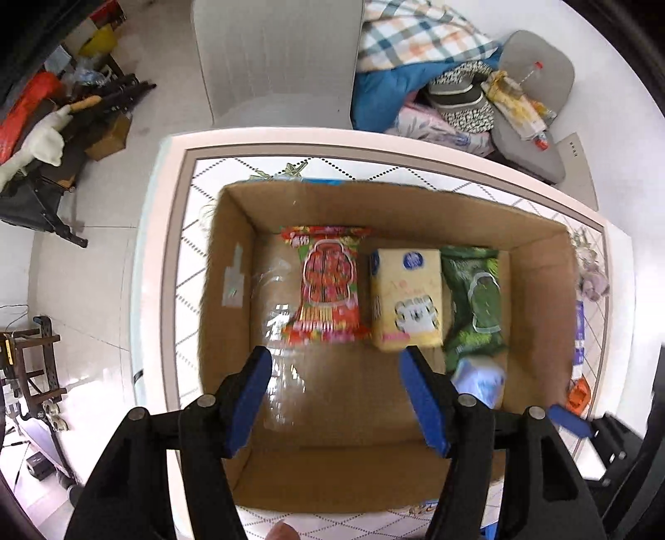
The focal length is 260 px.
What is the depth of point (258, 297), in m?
0.253
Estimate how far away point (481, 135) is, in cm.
69.8
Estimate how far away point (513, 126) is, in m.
0.632
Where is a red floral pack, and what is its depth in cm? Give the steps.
Position in the image: (328, 314)
Opposite edges: (324, 226), (326, 341)
Size in the image = sqrt((326 - 324)**2 + (341 - 226)**2) = 115 px
Physical size ~ 10.6 cm
Distance from the camera = focal length * physical size / size in the image = 260 * 10.6 / 115 = 24.0 cm
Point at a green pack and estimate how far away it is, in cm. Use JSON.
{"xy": [469, 271], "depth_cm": 23.4}
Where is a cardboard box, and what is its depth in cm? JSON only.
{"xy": [336, 441], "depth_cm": 24.9}
